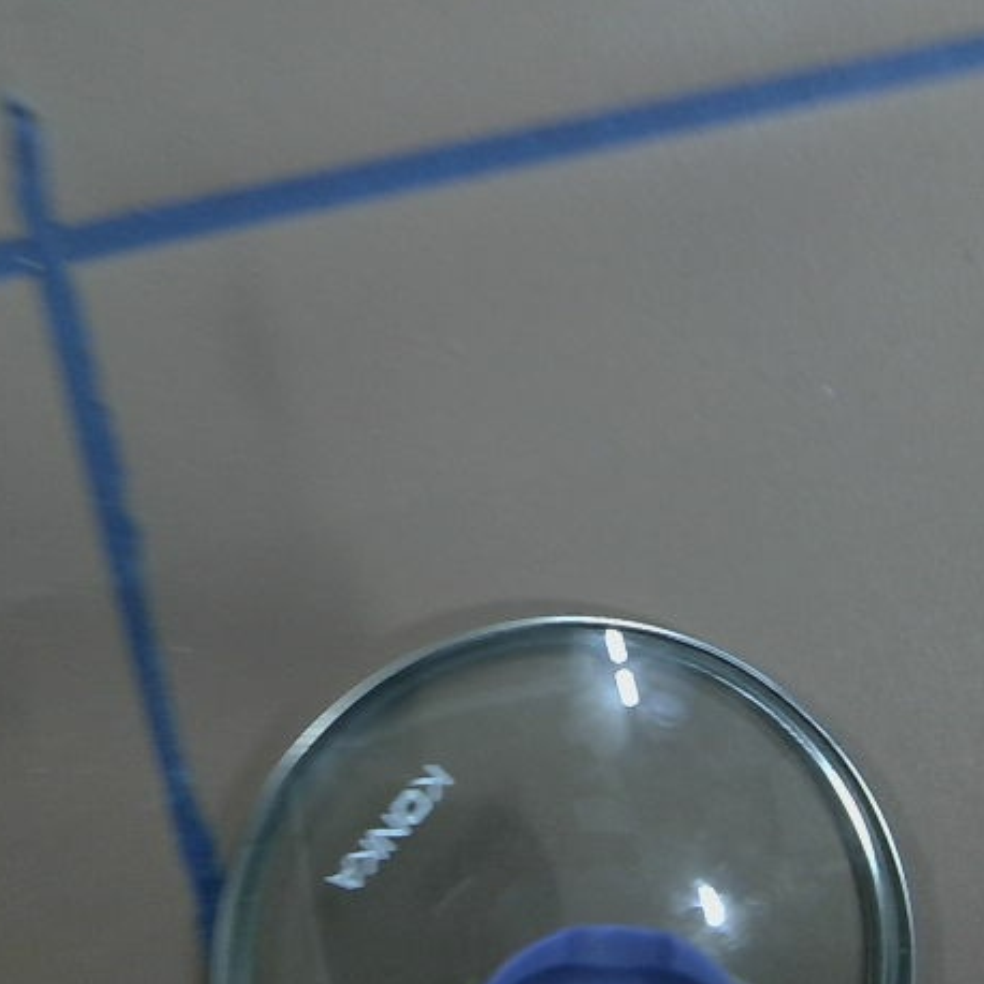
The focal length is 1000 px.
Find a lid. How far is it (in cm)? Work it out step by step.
Location: (544, 776)
Endpoints: (258, 812), (877, 812)
Span in the image = 877 - 258 = 619 px
True span ~ 15.6 cm
Depth = focal length * true span / span in the image = 1000 * 15.6 / 619 = 25.2 cm
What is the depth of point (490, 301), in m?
0.256
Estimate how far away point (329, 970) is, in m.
0.240
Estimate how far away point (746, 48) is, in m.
0.263
